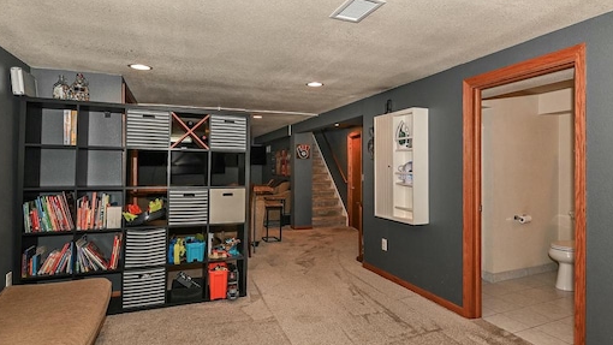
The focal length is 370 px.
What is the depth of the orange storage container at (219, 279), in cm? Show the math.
Edges: (218, 262), (218, 300)
Real size ≈ 37.7 cm
Size in the image = 300 − 262 = 38 px
Distance from the camera = focal length × real size ÷ size in the image = 370 × 37.7 ÷ 38 = 367.1 cm
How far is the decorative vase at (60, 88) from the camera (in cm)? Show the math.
Edges: (61, 74), (61, 99)
Real size ≈ 22.5 cm
Size in the image = 99 − 74 = 25 px
Distance from the camera = focal length × real size ÷ size in the image = 370 × 22.5 ÷ 25 = 333.0 cm
